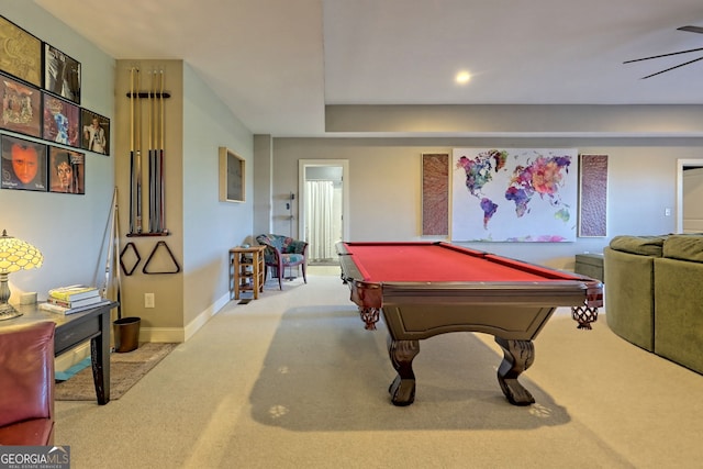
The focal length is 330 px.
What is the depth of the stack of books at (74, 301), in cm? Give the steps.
Edge pixels: (39, 306), (101, 295)
Real size ≈ 32.6 cm
Size in the image = √((101 - 39)² + (306 - 295)²) = 63 px
Depth = focal length × real size / size in the image = 330 × 32.6 / 63 = 170.8 cm
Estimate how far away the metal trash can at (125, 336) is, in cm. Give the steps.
Edge pixels: (127, 317), (127, 352)
Real size ≈ 27.3 cm
Size in the image = 352 - 317 = 35 px
Depth = focal length × real size / size in the image = 330 × 27.3 / 35 = 257.4 cm
